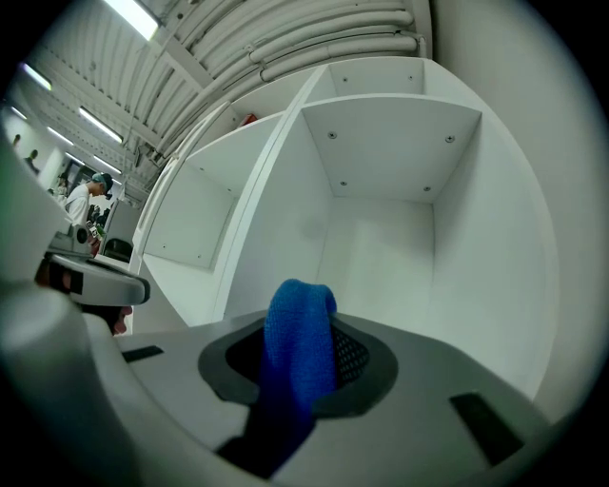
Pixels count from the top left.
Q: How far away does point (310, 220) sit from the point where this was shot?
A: 0.257 m
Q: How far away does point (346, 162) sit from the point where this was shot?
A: 0.253 m
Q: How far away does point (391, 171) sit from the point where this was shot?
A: 0.239 m
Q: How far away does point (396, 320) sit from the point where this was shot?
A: 0.246 m
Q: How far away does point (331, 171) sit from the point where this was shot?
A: 0.291 m
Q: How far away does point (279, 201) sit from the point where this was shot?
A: 0.164 m
